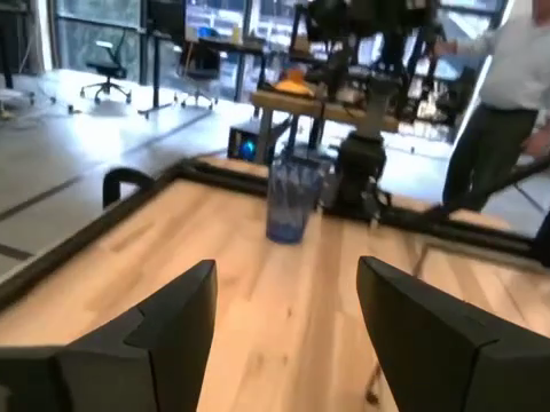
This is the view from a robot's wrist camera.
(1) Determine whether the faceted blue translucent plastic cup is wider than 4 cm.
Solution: yep
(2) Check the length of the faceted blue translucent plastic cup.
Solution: about 13.6 cm
